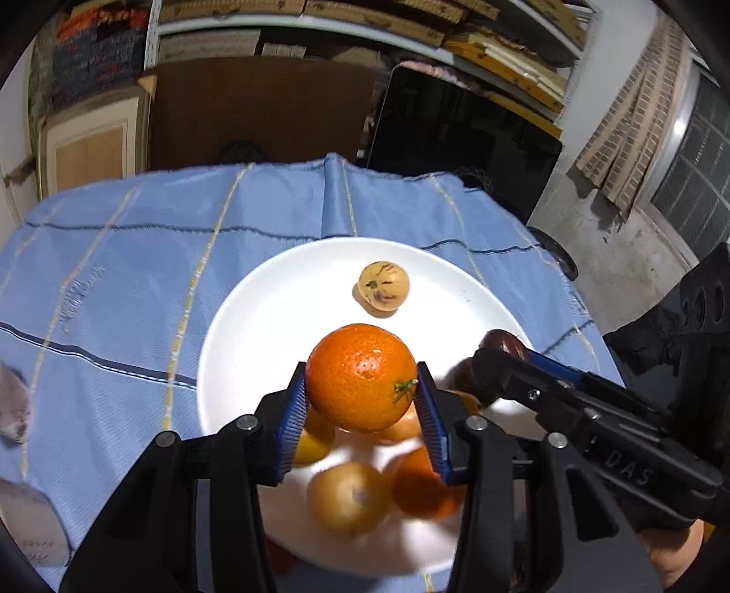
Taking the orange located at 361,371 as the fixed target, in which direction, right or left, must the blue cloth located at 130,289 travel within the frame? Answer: right
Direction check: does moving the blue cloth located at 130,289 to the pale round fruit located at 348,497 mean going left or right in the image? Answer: right
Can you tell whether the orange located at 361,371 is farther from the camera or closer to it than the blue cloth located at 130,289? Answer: closer
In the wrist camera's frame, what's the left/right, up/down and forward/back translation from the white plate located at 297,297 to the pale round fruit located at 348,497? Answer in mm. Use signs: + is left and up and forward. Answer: -42, -97, -100
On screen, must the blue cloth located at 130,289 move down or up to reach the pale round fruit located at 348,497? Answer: down
